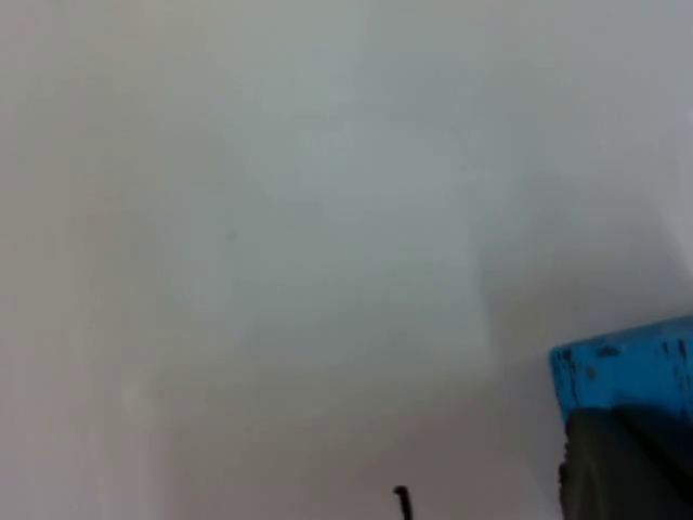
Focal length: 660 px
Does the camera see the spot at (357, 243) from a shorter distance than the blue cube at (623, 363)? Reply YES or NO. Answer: NO
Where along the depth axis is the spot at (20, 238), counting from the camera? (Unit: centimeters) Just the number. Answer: 12.5
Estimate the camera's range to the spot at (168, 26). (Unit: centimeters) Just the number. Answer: 14.0
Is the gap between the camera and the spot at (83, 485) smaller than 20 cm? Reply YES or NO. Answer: YES
